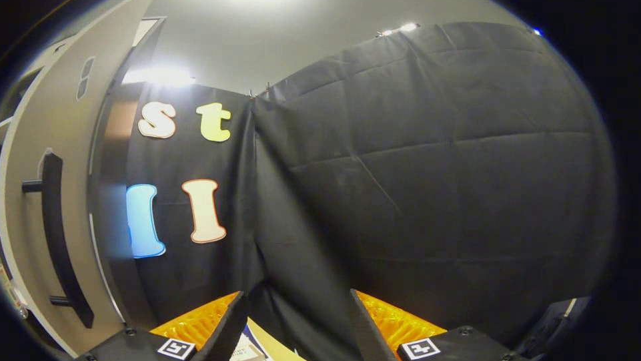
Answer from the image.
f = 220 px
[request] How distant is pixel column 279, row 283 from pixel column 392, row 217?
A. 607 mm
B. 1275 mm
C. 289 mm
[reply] A
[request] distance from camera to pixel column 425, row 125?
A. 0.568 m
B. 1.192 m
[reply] A
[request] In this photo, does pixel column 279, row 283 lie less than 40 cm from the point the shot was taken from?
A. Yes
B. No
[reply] B
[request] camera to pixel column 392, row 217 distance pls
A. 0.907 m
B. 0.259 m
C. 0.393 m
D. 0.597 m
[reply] D
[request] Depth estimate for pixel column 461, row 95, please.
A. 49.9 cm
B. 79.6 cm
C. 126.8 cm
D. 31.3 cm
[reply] A
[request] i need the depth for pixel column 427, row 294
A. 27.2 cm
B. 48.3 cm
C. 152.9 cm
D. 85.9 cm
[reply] B
